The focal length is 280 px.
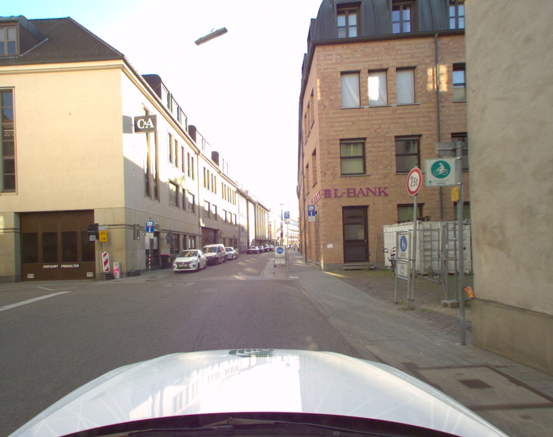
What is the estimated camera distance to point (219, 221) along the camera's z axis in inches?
1508

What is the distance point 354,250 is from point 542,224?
12.9 meters

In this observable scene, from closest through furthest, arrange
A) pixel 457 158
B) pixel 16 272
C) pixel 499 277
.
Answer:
pixel 499 277
pixel 457 158
pixel 16 272

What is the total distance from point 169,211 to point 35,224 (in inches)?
349

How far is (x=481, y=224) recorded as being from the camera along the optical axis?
411 centimetres

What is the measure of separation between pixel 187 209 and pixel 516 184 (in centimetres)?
2574

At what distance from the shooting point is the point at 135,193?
54.0ft

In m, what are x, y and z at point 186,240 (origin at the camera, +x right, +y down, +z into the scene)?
(-8.79, 2.11, 25.88)

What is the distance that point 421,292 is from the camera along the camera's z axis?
833 cm

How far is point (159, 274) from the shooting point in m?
16.0

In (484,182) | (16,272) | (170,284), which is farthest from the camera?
(16,272)

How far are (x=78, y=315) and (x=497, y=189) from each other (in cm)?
838

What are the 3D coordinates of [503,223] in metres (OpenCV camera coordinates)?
(2.82, 0.08, 3.81)

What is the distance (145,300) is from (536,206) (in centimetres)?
831

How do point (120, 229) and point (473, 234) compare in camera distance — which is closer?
point (473, 234)

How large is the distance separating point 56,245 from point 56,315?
1162 centimetres

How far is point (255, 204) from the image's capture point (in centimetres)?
6726

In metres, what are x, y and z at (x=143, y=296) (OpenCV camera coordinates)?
(-4.35, 2.47, 8.36)

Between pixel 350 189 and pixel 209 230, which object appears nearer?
pixel 350 189

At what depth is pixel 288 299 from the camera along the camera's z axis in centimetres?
775

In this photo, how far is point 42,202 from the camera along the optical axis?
14.9 m

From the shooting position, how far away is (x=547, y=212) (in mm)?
3289

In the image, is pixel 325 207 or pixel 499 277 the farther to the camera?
pixel 325 207
